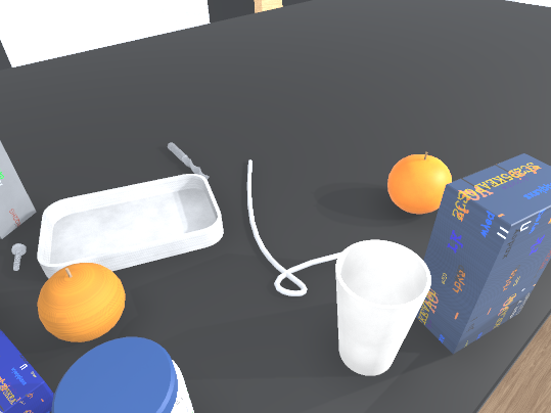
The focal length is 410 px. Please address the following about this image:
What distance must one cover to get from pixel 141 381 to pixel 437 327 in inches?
10.64

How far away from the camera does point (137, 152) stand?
679mm

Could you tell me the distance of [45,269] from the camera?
44.5cm

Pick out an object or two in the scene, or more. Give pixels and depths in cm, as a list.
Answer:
- box (494,245): 29.2 cm
- cup (381,284): 35.8 cm
- tray (130,224): 52.8 cm

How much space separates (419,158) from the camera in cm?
50.6

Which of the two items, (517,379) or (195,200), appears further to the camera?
(517,379)

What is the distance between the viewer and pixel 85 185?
0.606 m

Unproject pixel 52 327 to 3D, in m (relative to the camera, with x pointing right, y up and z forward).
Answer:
(-0.195, -0.106, 0.357)

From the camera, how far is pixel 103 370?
0.250m

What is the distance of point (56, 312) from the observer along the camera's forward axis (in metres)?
0.351

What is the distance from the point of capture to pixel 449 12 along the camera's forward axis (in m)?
1.375

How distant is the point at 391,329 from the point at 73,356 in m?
0.292

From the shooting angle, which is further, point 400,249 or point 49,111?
point 49,111

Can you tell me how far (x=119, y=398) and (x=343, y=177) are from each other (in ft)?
1.468

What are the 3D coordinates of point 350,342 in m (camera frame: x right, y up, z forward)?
(0.062, -0.114, 0.334)

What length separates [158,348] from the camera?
0.860 feet

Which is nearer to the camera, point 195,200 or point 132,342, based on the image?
point 132,342

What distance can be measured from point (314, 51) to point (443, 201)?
85.5 cm
